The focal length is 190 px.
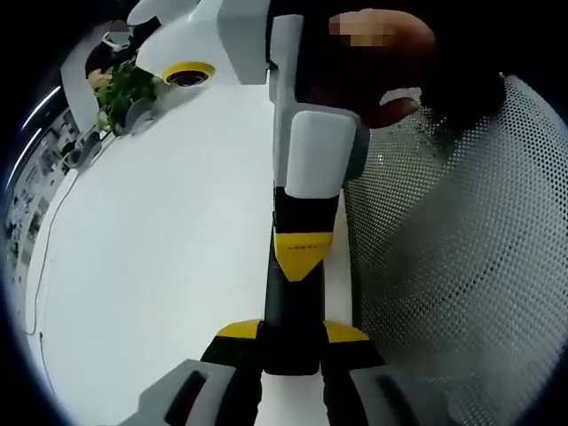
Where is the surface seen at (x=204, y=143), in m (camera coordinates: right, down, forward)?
(-0.135, -0.128, 0.243)

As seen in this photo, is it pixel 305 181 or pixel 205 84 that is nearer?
pixel 305 181

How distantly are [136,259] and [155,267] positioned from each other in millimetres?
35

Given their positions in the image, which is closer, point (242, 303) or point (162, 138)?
point (242, 303)

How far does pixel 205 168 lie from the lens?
211mm

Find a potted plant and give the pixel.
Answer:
(125,90)

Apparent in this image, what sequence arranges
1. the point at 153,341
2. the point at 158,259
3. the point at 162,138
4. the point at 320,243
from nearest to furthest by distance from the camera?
1. the point at 320,243
2. the point at 153,341
3. the point at 158,259
4. the point at 162,138

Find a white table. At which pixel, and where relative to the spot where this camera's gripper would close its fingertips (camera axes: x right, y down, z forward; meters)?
(177, 248), offset (-0.107, -0.031, 0.030)

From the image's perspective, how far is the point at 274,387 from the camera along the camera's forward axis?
95 mm

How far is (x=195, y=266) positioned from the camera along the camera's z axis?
0.14m

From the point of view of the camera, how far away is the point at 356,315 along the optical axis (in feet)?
0.41

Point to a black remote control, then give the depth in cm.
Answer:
(293,355), 9.2 cm

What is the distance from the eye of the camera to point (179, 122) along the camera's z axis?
0.995ft

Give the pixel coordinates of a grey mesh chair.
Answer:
(461, 257)

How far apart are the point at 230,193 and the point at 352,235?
128 millimetres

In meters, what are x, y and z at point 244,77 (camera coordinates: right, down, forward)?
(-0.028, -0.088, 0.081)

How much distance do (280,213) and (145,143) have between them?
403 millimetres

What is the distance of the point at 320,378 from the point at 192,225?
174mm

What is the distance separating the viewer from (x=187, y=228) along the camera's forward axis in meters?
0.17

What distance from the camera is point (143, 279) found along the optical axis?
13.6 cm

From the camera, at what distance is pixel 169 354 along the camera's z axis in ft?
0.34

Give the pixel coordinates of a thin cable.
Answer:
(43, 263)
